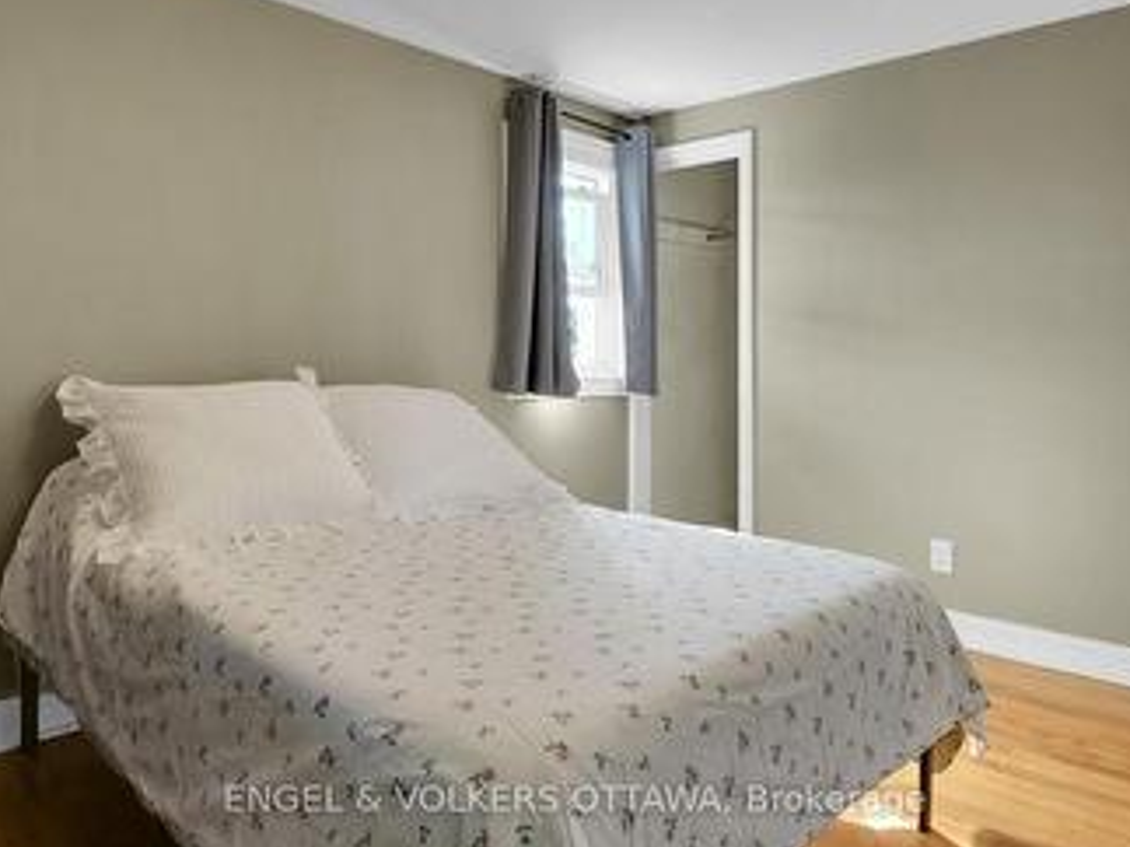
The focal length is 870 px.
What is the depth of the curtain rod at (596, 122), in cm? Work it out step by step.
Opposite edges: (560, 116), (624, 127)
Actual span: about 30.0 cm
Apparent span = sqrt((624 - 560)^2 + (127 - 116)^2) = 65 px
Depth = focal length * actual span / apparent span = 870 * 30.0 / 65 = 401.5 cm
